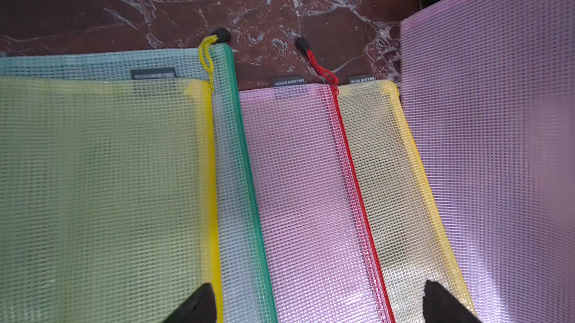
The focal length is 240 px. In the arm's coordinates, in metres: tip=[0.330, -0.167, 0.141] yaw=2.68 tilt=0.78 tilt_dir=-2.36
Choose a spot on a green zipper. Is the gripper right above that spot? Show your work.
Green zipper: at (254, 204)
Spot straight below the gripper: (277, 255)
Offset right in the picture ~ -0.023 m
Offset up in the picture ~ 0.041 m
Picture right, in the arm's axes = (cos(yaw), sin(yaw)) = (cos(2.68), sin(2.68)) = (-0.895, 0.445)
Picture up, in the arm's axes = (-sin(yaw), cos(yaw)) = (-0.445, -0.895)
Move = offset right * picture right + offset up * picture up = -0.023 * (-0.895, 0.445) + 0.041 * (-0.445, -0.895) = (0.002, -0.047) m
Goal = tip + move = (0.330, -0.167) + (0.002, -0.047) = (0.332, -0.214) m
Length of the move = sqrt(0.002**2 + (-0.047)**2) = 0.047 m
Lined up (within 0.02 m)? 0.047 >= 0.02, so no
